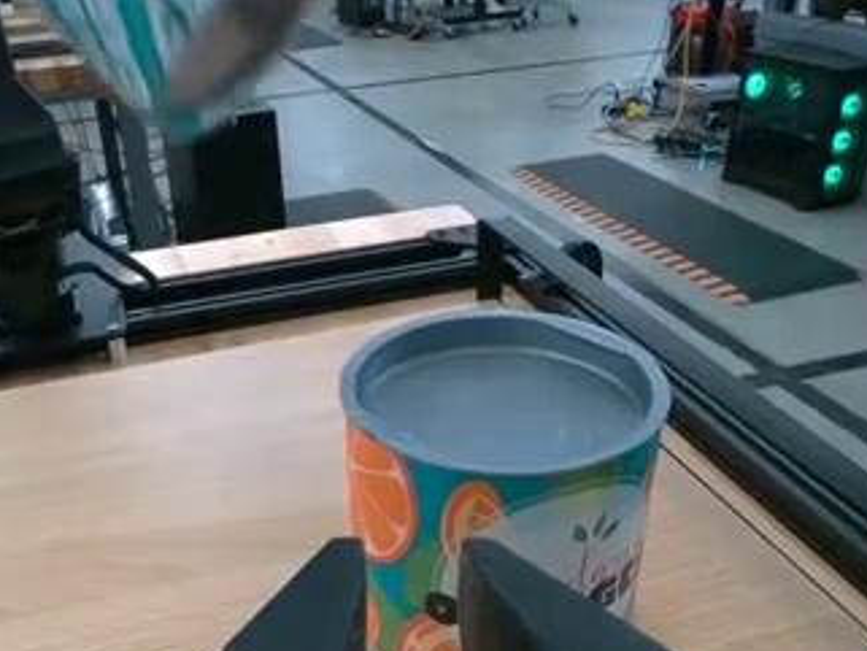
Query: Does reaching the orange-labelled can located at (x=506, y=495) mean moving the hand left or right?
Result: right
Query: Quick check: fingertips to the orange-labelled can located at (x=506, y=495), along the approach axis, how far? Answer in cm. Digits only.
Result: 4.4
